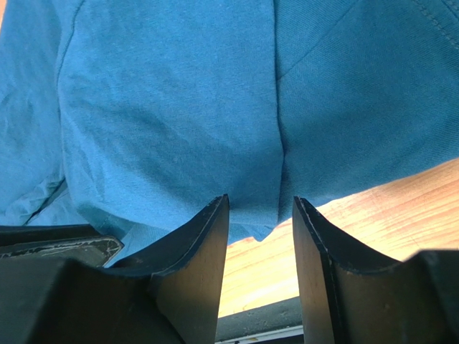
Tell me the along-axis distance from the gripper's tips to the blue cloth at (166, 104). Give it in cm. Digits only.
5.4
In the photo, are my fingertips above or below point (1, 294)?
above
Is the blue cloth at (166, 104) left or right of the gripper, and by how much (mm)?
left 52
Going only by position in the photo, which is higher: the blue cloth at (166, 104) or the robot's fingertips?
the blue cloth at (166, 104)
